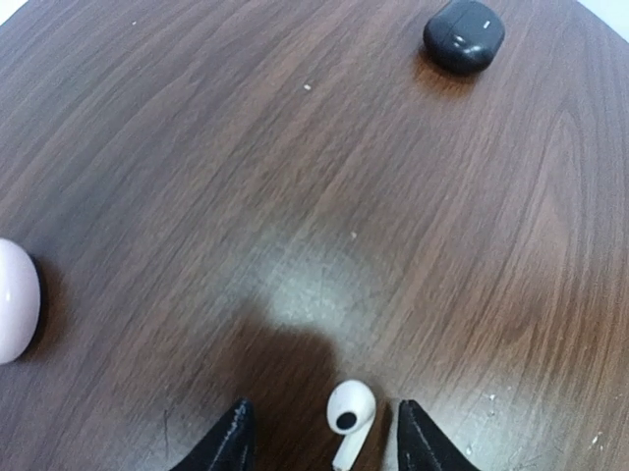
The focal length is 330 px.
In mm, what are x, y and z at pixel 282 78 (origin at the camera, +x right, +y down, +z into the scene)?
(-18, -76, 137)

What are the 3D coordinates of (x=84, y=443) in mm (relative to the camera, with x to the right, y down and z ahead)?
(-88, 73, 84)

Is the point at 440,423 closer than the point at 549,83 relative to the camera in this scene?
Yes

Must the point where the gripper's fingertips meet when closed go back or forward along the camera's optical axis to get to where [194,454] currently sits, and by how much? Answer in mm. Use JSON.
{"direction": "back", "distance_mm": 32}

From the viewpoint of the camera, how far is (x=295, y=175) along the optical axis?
0.401ft

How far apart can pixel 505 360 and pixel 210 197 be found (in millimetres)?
128

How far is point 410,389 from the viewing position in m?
0.104

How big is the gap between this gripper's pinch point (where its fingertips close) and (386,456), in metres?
0.028

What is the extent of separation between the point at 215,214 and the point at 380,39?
12.6 centimetres

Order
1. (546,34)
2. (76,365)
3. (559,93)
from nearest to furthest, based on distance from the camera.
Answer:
(76,365) < (559,93) < (546,34)

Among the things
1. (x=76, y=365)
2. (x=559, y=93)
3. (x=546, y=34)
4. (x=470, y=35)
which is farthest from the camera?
(x=546, y=34)

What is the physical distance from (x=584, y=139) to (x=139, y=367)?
25.2 cm

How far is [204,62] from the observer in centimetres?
13.6

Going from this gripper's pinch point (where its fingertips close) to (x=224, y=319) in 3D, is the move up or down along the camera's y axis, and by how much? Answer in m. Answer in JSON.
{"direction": "up", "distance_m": 0.028}

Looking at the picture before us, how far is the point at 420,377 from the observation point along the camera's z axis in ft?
0.345

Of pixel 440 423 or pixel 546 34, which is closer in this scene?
pixel 440 423

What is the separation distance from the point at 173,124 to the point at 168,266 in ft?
0.204

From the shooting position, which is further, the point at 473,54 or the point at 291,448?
the point at 473,54

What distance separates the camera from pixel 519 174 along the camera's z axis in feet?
0.443

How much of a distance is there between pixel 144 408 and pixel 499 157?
0.179 meters

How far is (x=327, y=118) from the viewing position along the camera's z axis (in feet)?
0.433

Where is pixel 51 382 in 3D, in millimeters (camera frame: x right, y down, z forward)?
(-103, 52, 89)

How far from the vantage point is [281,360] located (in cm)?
10.3

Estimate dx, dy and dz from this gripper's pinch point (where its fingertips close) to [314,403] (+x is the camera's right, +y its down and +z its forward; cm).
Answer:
(-0.4, -0.1, 0.7)

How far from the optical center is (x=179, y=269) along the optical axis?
108 millimetres

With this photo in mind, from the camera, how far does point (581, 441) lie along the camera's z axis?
0.330 feet

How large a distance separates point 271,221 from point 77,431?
0.362 ft
